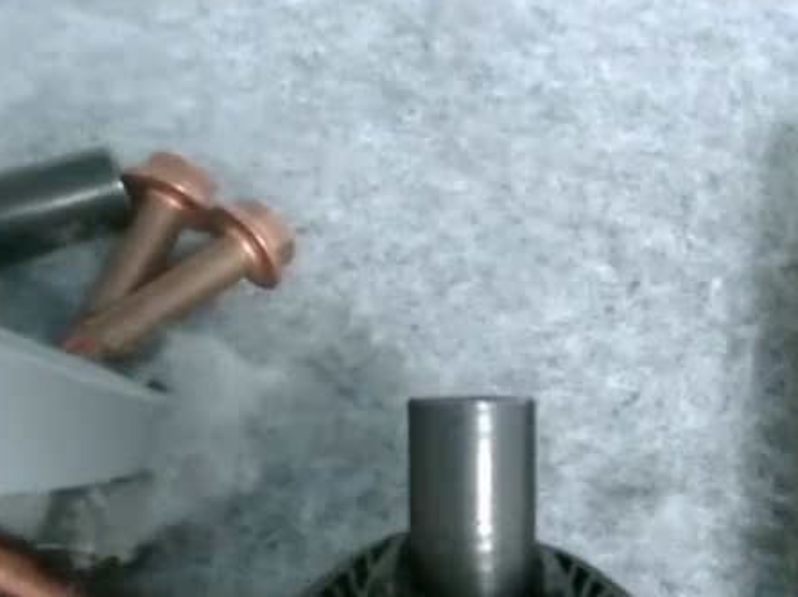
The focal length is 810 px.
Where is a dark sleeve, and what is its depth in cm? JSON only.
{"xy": [470, 520], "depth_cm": 11.4}
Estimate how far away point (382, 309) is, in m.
0.180
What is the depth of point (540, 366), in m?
0.181
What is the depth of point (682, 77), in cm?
22.3
